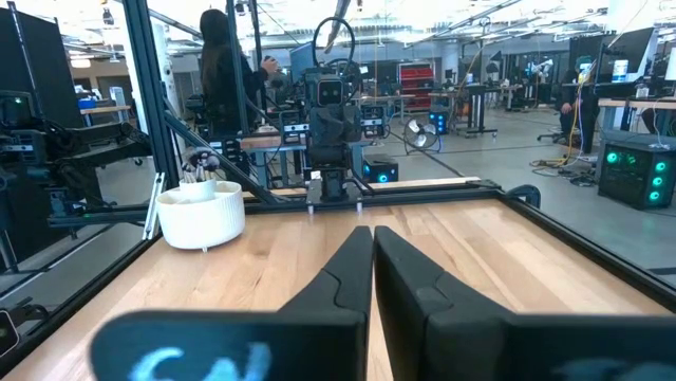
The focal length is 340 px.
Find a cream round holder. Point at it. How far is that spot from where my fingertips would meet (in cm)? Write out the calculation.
Where the fingertips would meet: pixel (371, 249), depth ≈ 10.9 cm
Cream round holder: pixel (201, 223), depth ≈ 57.2 cm
Forward = object depth - fingertip depth = 57.2 - 10.9 = 46.3 cm
Right of the fingertips ≈ -24.1 cm
Down from the fingertips ≈ 3.7 cm
Distance = √(forward² + right² + down²) = √(46.3² + (-24.1)² + 3.7²) = 52.3 cm
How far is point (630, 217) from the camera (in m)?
2.332
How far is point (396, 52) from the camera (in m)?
3.992
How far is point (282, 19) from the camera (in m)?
3.439
